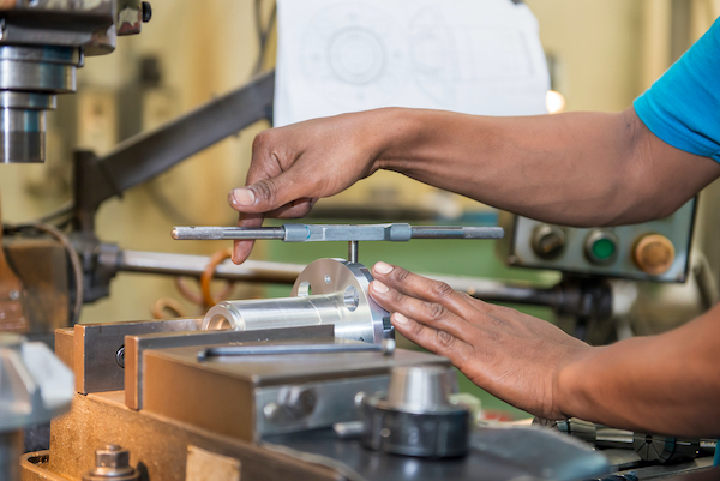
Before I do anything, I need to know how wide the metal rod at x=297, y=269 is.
0.03 m
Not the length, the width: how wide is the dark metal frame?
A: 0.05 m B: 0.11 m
A
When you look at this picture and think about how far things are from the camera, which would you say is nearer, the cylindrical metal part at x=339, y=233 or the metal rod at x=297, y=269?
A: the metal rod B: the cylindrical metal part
B
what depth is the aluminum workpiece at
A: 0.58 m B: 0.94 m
B
